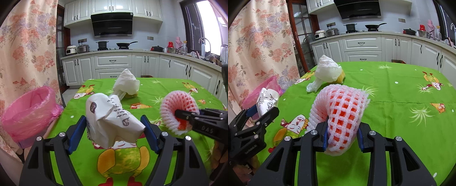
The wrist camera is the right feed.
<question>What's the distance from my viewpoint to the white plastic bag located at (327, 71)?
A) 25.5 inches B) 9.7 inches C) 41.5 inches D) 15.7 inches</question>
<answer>B) 9.7 inches</answer>
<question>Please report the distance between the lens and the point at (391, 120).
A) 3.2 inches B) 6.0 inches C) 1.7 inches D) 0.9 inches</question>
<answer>B) 6.0 inches</answer>
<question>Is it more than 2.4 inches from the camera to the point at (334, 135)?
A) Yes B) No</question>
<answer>A) Yes</answer>
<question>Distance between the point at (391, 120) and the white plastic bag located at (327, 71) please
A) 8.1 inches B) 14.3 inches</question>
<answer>A) 8.1 inches</answer>
